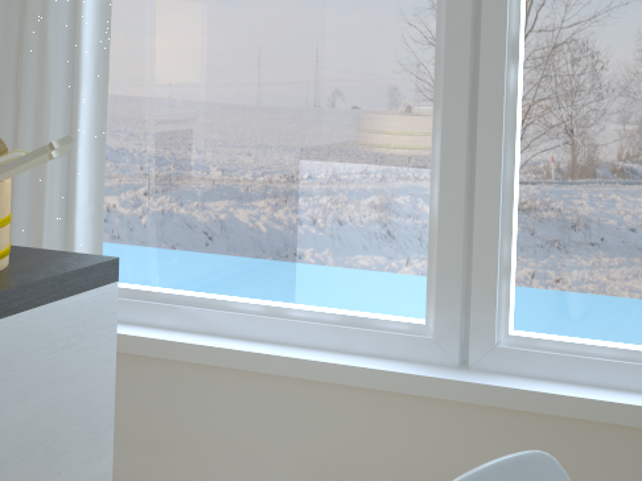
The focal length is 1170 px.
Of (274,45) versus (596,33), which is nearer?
(596,33)

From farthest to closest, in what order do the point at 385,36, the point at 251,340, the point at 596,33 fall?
the point at 251,340 → the point at 385,36 → the point at 596,33

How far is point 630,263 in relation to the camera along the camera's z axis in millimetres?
2773

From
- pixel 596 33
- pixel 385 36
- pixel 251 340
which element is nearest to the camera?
pixel 596 33

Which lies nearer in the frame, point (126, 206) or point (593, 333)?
point (593, 333)

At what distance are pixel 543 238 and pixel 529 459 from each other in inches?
64.4

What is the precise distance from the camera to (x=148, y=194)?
322 cm

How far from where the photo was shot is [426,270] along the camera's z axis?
296cm

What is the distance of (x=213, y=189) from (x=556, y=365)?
3.27 ft

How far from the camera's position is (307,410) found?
303cm

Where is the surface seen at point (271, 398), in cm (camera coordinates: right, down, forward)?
(-13, 40, 306)

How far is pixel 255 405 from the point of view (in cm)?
308

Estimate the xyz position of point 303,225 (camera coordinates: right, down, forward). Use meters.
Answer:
(-0.05, -0.04, 3.07)

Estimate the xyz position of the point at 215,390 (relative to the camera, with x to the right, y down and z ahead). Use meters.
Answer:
(-0.27, 0.38, 3.12)

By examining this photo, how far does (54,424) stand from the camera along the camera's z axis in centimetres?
185

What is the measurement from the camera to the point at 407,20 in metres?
2.89

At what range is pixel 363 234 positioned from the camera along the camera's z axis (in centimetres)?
301

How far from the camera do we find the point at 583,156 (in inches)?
109

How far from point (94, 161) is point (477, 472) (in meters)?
2.11

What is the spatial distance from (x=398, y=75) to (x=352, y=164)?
10.2 inches

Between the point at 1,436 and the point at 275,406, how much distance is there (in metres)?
1.38

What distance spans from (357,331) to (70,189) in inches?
32.9

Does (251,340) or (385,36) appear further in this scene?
(251,340)
